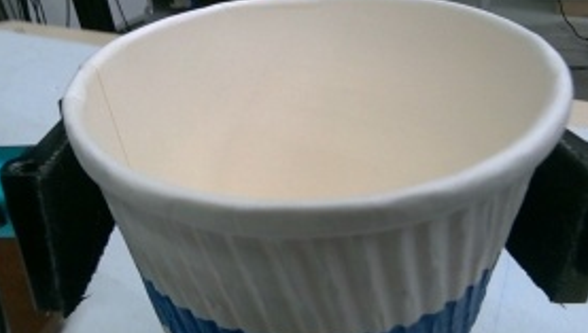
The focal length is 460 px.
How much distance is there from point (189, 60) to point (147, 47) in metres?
0.010

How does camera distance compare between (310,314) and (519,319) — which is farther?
(519,319)

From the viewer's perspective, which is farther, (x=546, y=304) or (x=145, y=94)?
(x=546, y=304)

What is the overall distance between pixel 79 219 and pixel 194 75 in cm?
3.7

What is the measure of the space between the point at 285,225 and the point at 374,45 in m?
0.065

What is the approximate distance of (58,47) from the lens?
0.505 metres

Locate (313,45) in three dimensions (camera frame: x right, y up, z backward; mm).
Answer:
(4, 27, -102)

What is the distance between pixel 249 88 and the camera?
102mm

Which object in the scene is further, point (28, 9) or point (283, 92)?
point (28, 9)

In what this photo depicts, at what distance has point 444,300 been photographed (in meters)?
0.063

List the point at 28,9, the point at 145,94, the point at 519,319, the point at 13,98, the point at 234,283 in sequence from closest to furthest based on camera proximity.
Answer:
the point at 234,283, the point at 145,94, the point at 519,319, the point at 13,98, the point at 28,9

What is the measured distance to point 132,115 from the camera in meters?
0.085

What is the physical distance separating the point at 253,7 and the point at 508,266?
177mm

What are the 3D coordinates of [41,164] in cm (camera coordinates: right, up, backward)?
(-4.0, 0.0, -7.0)

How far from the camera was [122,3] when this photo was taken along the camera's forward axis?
215.4 centimetres

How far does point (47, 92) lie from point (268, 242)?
429 millimetres

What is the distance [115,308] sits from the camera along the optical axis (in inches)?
8.22

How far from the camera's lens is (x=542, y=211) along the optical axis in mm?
85

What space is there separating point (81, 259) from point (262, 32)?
5.9cm

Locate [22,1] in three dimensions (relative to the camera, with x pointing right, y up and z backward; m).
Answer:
(-0.730, 0.444, -1.152)

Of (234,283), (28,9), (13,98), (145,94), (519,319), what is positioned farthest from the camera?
(28,9)

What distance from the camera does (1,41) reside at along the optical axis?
542mm

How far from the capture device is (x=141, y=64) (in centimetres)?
8.5
